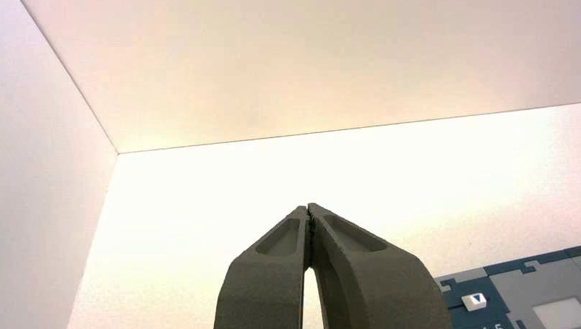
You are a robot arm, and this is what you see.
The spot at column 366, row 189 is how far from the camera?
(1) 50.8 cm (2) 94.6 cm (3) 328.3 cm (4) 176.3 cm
(1) 50.8 cm
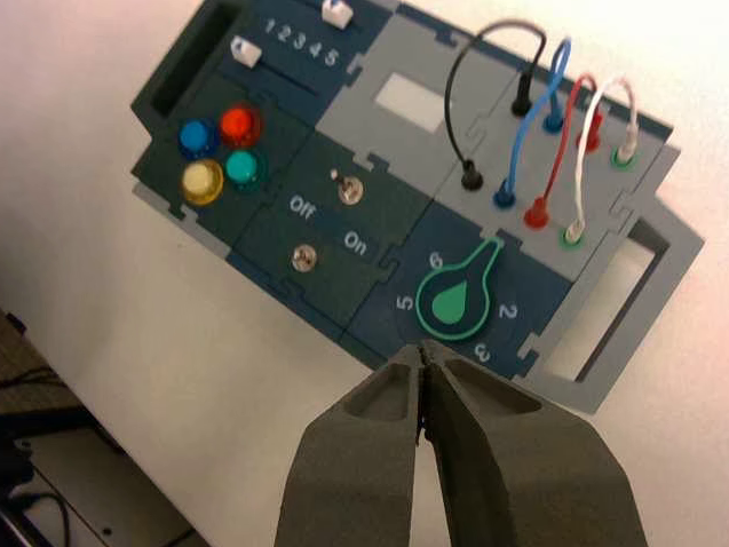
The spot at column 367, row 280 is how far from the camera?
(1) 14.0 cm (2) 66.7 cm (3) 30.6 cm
(3) 30.6 cm
